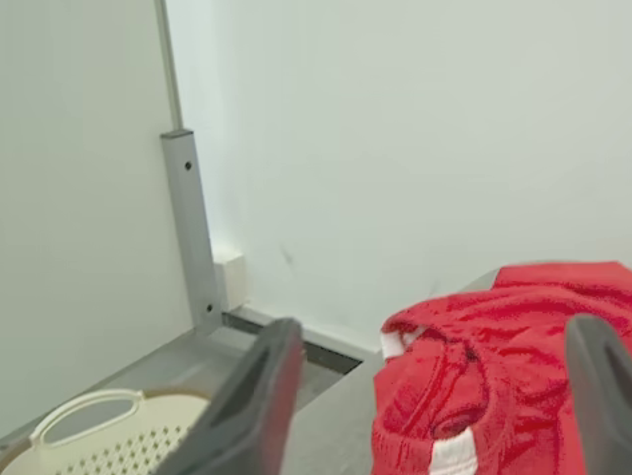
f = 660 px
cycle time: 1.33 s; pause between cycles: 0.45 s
(1) how far apart the garment located at <525, 427> and point <603, 291>
In centimetres, please.
Solution: approx. 12.5 cm
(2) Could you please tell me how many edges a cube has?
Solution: Twelve edges
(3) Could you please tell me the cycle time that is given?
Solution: 1.33 s
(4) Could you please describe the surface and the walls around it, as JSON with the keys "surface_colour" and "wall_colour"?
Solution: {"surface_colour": "grey", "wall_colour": "white"}
(5) Which is farther from the spot the photo was taken from, the garment located at <525, 427> or point <289, 217>?
Solution: point <289, 217>
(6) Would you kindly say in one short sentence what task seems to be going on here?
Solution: The gripper seems to be about to handle a piece of fabric.
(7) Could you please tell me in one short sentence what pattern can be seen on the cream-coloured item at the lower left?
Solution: It has rows of small round holes.
